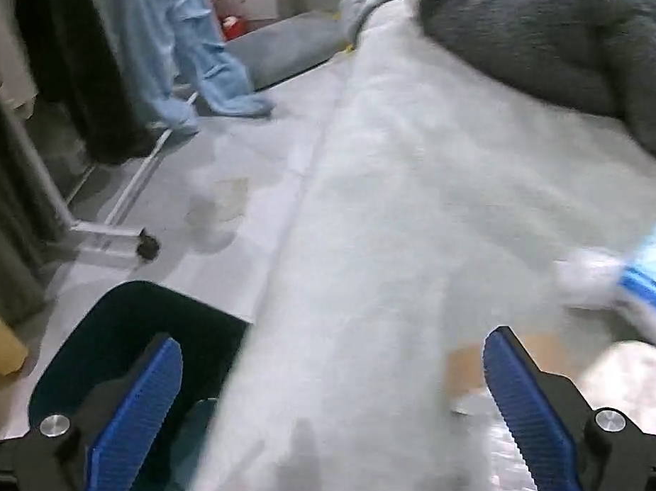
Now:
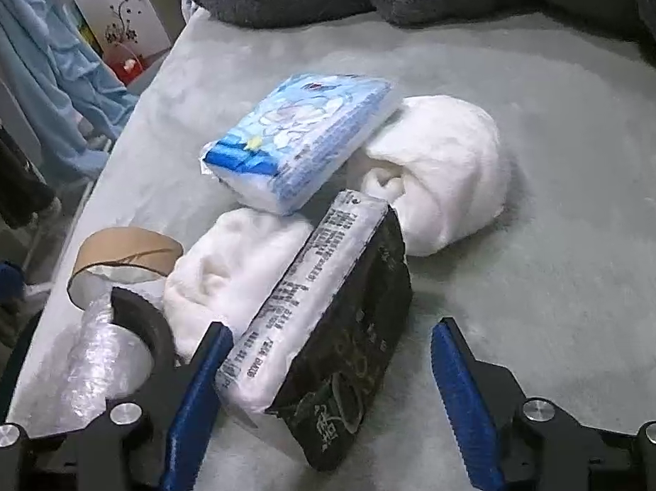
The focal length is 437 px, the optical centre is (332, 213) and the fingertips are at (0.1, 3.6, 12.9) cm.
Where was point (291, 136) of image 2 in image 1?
out of view
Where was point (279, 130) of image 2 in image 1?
out of view
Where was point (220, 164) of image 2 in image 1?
[640, 295]
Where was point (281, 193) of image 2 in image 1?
out of view
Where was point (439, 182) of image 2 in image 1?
out of view
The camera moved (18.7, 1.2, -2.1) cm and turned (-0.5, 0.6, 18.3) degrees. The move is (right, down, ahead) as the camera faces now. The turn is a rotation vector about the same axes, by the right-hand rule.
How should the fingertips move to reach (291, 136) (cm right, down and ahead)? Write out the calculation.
Same point in image 1: out of view, so can't triangulate
Depth by eye: about 16.7 cm
Right of the camera = (x - centre x) * depth / focal length = (291 - 332) * 16.7 / 437 = -1.6 cm
Down from the camera = (y - centre y) * depth / focal length = (136 - 213) * 16.7 / 437 = -2.9 cm
Offset = (right, down, depth) - fingertips = (-1.6, -2.9, 16.7) - (0.1, 3.6, 12.9) = (-1.7, -6.5, 3.8) cm
Between the fingers? no
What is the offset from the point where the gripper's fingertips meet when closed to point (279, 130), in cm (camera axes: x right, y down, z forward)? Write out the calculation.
Same point in image 1: out of view, so can't triangulate
Depth by eye: about 17.2 cm
Right of the camera = (x - centre x) * depth / focal length = (279 - 332) * 17.2 / 437 = -2.1 cm
Down from the camera = (y - centre y) * depth / focal length = (130 - 213) * 17.2 / 437 = -3.3 cm
Offset = (right, down, depth) - fingertips = (-2.1, -3.3, 17.2) - (0.1, 3.6, 12.9) = (-2.2, -6.9, 4.3) cm
Between the fingers? no
